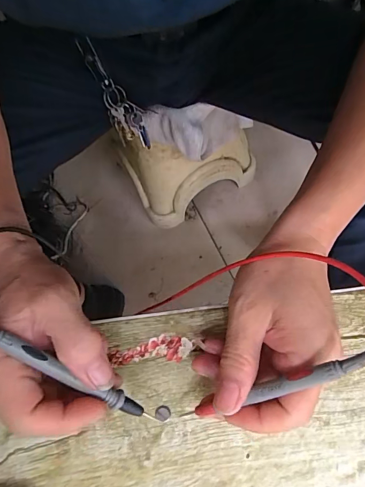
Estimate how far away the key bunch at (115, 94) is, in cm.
49.9
